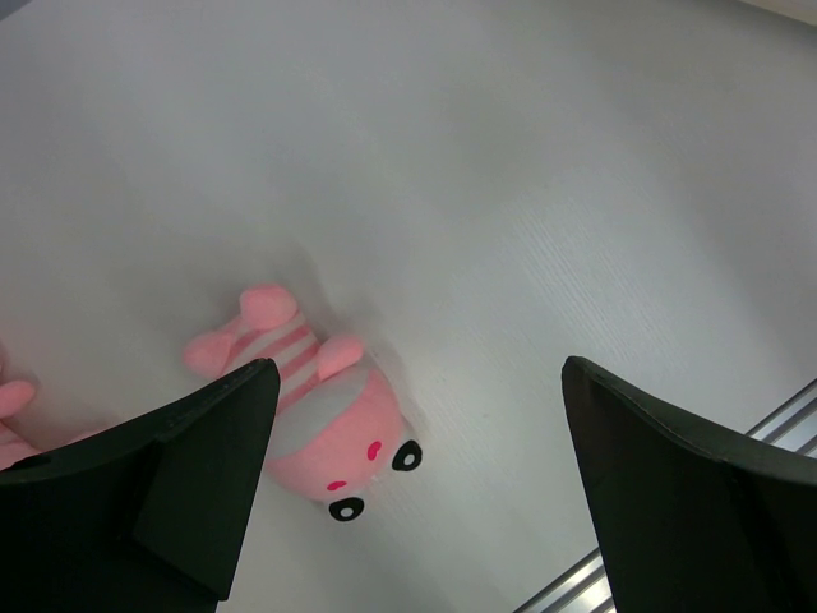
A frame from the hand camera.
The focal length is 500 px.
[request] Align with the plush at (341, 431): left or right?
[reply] Left
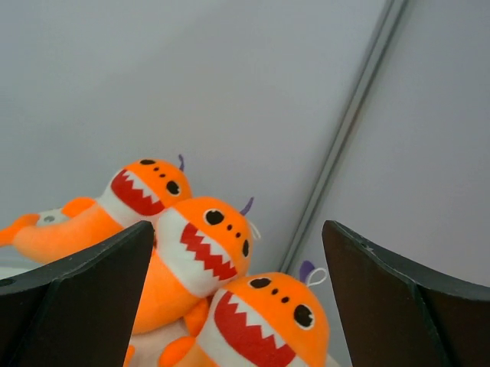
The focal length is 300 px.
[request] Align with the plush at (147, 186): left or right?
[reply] Left
